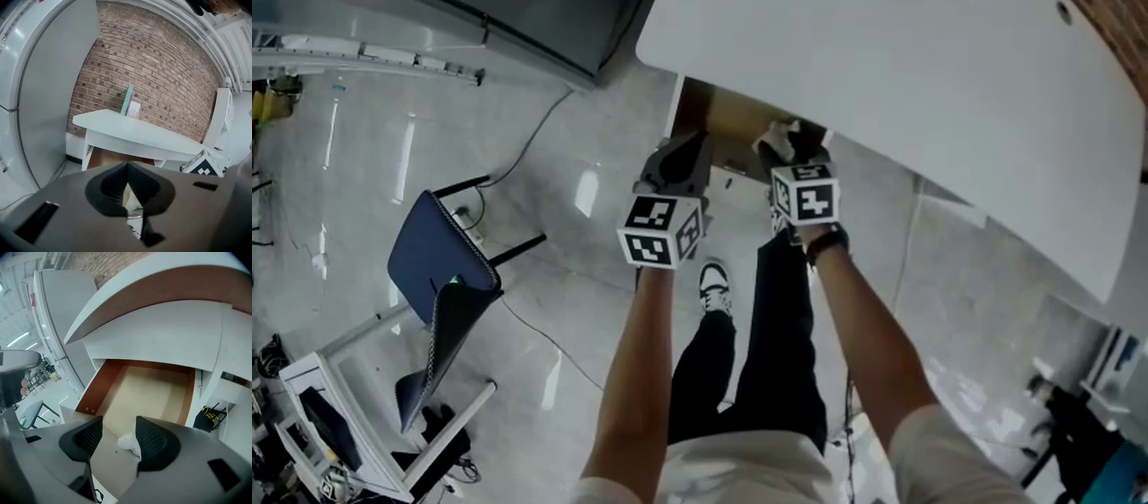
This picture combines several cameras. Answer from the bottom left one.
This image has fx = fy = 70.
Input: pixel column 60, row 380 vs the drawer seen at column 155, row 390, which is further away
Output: Pixel column 60, row 380
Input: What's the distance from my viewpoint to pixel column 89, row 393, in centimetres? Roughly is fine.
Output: 24 cm
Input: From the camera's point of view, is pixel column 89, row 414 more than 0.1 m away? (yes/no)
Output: Yes
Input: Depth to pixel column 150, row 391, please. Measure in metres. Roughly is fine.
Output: 0.25 m
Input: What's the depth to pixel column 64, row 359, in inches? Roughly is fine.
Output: 16 in
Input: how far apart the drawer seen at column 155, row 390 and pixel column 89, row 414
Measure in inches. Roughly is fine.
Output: 10 in
